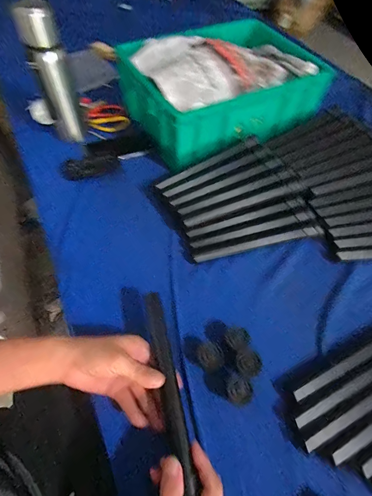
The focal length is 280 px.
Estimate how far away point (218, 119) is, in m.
0.584
